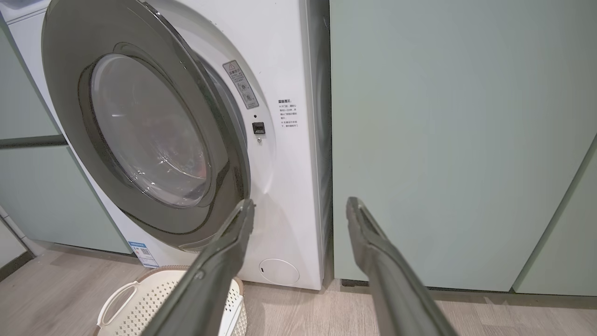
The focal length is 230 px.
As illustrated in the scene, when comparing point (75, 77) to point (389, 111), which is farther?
point (75, 77)

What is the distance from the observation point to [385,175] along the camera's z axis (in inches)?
16.41

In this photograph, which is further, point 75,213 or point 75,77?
point 75,213

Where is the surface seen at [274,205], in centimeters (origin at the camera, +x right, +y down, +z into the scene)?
(-4.8, 7.8, 49.2)

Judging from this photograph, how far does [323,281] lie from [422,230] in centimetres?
33.0

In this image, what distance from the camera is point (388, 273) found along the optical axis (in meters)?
0.067

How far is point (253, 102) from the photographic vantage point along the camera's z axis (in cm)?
40.5

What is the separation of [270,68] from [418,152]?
283mm

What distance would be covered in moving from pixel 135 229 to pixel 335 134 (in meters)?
0.630

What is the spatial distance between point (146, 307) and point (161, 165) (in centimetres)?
36.2

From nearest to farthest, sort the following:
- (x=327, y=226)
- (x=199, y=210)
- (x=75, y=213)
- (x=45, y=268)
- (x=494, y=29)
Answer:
(x=494, y=29), (x=199, y=210), (x=327, y=226), (x=75, y=213), (x=45, y=268)

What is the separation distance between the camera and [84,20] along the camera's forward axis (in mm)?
347

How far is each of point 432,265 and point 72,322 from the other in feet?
3.312

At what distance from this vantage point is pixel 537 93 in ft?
1.026

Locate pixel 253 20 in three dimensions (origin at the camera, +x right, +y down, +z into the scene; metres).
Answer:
(-0.064, -0.219, 0.328)

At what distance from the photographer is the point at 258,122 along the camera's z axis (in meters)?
0.421

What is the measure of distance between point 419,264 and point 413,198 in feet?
0.624

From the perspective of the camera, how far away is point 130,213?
1.809ft

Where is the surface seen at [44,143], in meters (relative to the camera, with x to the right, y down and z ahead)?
(-0.661, -0.071, 0.560)

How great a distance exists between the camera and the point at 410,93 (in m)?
0.344

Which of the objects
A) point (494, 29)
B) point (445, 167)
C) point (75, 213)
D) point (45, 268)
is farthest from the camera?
point (45, 268)

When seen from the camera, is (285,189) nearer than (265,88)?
No

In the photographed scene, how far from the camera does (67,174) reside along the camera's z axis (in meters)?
0.594
